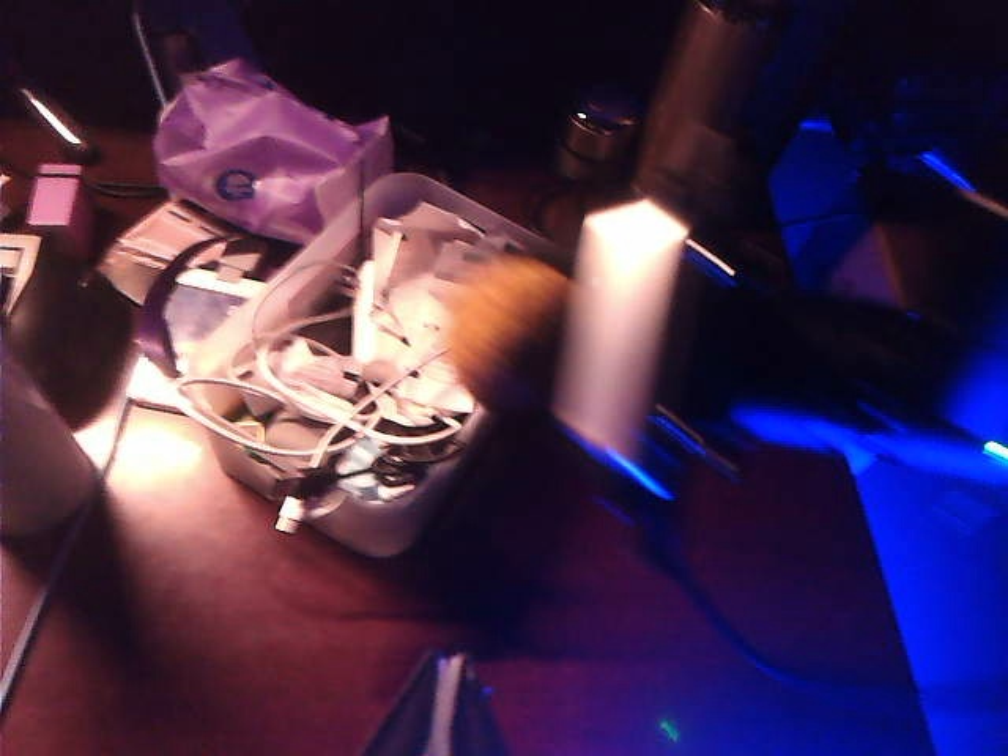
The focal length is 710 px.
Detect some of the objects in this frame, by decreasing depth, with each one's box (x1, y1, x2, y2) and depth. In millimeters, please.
- pink small box: [27, 164, 93, 261]; 488 mm
- purple plastic bag: [154, 60, 392, 243]; 484 mm
- clear plastic bin: [191, 173, 556, 556]; 401 mm
- white cable: [255, 334, 351, 422]; 399 mm
- white cable: [175, 376, 381, 457]; 380 mm

